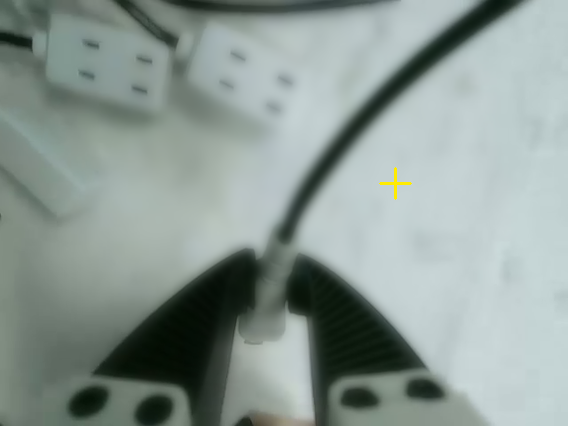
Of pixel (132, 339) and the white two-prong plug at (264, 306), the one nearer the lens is pixel (132, 339).
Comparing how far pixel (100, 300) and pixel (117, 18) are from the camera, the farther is pixel (100, 300).
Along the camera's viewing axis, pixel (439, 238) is eight inches out.
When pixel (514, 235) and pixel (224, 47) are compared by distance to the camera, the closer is pixel (224, 47).
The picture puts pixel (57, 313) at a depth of nine inches.
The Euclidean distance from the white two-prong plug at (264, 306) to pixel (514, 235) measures six inches.
